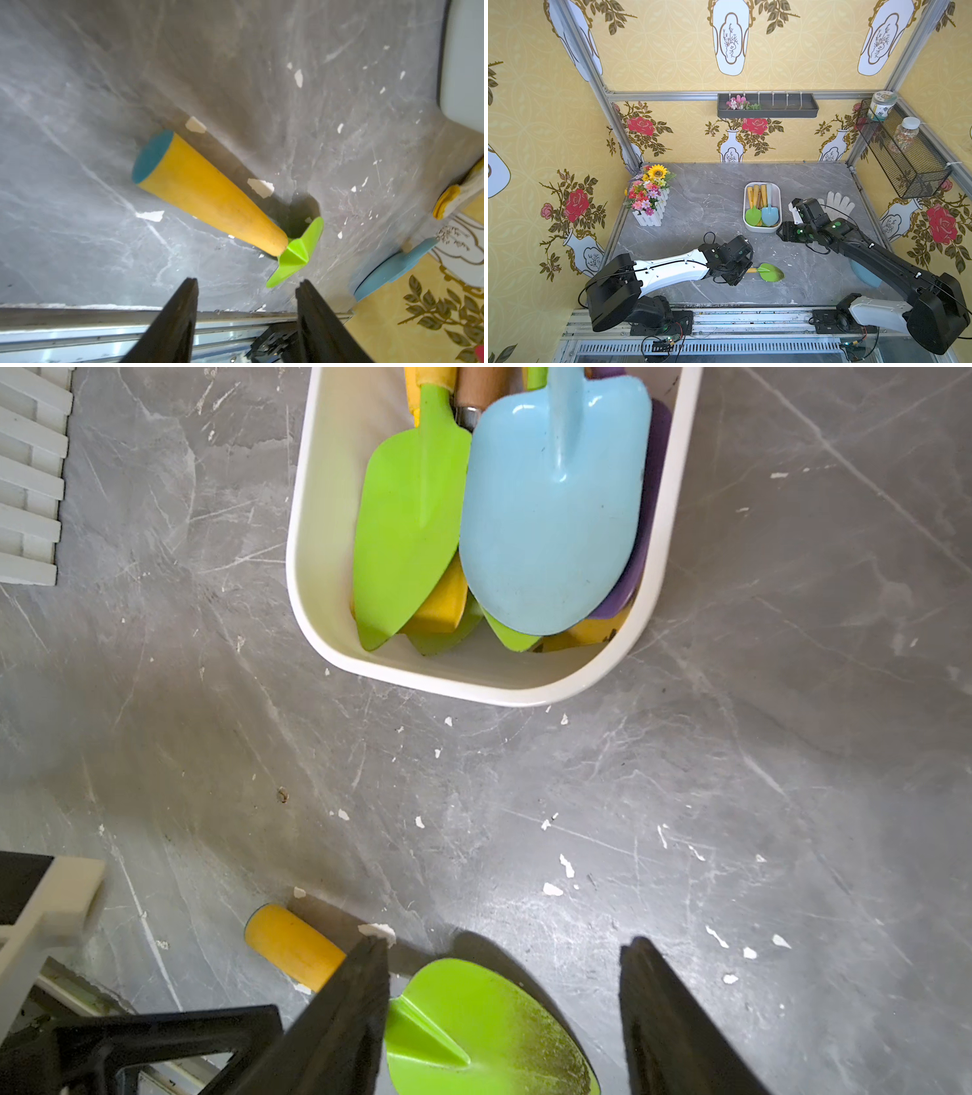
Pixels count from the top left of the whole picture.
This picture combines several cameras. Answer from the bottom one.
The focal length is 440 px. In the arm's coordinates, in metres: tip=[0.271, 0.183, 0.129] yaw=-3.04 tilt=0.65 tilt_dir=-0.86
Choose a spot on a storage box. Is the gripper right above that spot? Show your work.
Storage box: at (465, 684)
Spot straight below the gripper: (602, 838)
Gap right in the image ≈ -0.038 m
Gap up in the image ≈ 0.063 m
Image right, in the arm's axes = (cos(yaw), sin(yaw)) = (cos(-3.04), sin(-3.04)) = (-0.995, -0.101)
Image up, in the arm's axes = (-sin(yaw), cos(yaw)) = (0.101, -0.995)
Move = gap right * image right + gap up * image up = -0.038 * (-0.995, -0.101) + 0.063 * (0.101, -0.995) = (0.044, -0.059) m
Target = tip + move = (0.271, 0.183) + (0.044, -0.059) = (0.315, 0.124) m
Distance to move = sqrt(0.044^2 + (-0.059)^2) = 0.074 m
Lined up (within 0.02 m)? 0.074 >= 0.02, so no
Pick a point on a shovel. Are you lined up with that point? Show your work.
Shovel: at (479, 1034)
Spot straight below the gripper: (602, 838)
Gap right in the image ≈ -0.056 m
Gap up in the image ≈ -0.089 m
Image right, in the arm's axes = (cos(yaw), sin(yaw)) = (cos(-3.04), sin(-3.04)) = (-0.995, -0.101)
Image up, in the arm's axes = (-sin(yaw), cos(yaw)) = (0.101, -0.995)
Move = gap right * image right + gap up * image up = -0.056 * (-0.995, -0.101) + (-0.089) * (0.101, -0.995) = (0.047, 0.094) m
Target = tip + move = (0.271, 0.183) + (0.047, 0.094) = (0.318, 0.277) m
Distance to move = sqrt(0.047^2 + 0.094^2) = 0.105 m
Lined up (within 0.02 m)? 0.105 >= 0.02, so no
